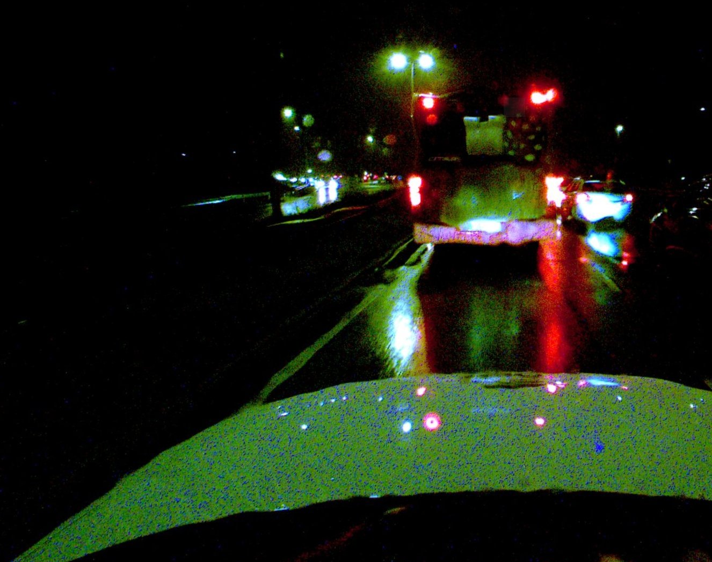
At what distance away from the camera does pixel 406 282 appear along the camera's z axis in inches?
311

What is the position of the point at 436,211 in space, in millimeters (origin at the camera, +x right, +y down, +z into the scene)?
(1293, -1114, 8804)

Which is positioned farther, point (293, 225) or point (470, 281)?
point (293, 225)

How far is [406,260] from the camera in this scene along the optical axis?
9.88 meters

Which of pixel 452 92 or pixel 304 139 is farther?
pixel 304 139

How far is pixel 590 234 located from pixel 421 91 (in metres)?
8.15

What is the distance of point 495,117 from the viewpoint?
8244mm

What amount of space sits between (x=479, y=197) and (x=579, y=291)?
2.66 metres

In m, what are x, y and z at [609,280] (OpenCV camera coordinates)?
(3.56, 0.09, 7.03)

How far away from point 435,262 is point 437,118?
2.57 meters

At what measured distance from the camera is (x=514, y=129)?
8.22 m

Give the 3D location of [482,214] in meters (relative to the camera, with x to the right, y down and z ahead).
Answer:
(2.06, -1.05, 8.60)

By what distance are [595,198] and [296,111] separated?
2431 inches

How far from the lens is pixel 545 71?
4537cm

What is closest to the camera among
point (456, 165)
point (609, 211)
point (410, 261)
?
point (456, 165)

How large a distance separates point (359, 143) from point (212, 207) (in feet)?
120

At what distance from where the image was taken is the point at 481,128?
27.3 ft

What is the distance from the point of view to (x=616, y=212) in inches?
545

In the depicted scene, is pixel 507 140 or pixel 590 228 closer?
pixel 507 140

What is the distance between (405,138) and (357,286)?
2.61 meters

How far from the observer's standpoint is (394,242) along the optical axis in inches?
473

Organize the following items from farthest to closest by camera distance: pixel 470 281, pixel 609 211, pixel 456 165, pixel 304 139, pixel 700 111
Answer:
1. pixel 304 139
2. pixel 700 111
3. pixel 609 211
4. pixel 456 165
5. pixel 470 281

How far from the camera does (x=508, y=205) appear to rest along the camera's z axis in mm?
8453
